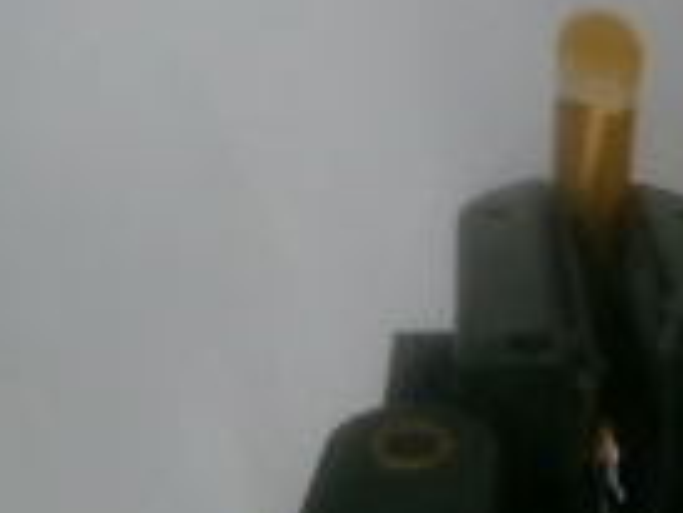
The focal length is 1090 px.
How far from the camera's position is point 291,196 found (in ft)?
0.654

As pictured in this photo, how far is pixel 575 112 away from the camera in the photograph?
0.302 feet

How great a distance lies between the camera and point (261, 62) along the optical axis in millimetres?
204

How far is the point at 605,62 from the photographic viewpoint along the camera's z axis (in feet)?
0.294

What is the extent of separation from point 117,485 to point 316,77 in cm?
8.1

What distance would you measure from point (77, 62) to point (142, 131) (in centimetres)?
1.9

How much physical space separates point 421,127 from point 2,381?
8.7cm

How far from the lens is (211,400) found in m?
0.195

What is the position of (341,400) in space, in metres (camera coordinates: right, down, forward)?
(0.001, 0.025, 0.192)

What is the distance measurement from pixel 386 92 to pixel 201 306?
0.169 ft

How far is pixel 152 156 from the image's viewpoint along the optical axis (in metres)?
0.204

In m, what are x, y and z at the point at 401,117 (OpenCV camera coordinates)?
(0.012, -0.026, 0.199)

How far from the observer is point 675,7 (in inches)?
7.75

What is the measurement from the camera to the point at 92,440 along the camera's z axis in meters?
0.196

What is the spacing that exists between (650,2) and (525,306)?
0.132 meters

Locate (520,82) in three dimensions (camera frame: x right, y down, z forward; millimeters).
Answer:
(34, -32, 198)

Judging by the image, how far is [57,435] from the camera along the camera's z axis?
0.647ft
